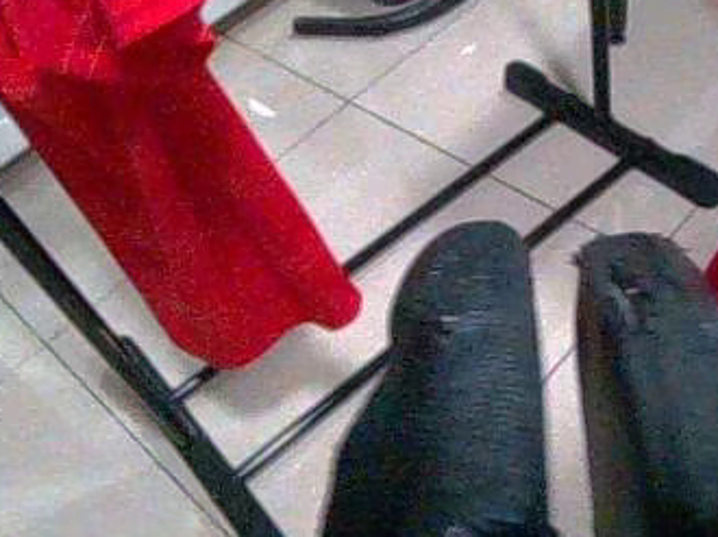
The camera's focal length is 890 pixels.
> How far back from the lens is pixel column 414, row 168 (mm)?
1153 millimetres
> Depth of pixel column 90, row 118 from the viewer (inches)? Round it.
25 inches
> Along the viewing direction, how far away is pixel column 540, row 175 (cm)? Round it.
109 centimetres
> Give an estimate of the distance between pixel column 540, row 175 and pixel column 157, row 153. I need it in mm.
554 millimetres
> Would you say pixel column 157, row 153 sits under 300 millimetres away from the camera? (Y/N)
N
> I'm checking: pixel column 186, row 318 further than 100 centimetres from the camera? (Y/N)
N
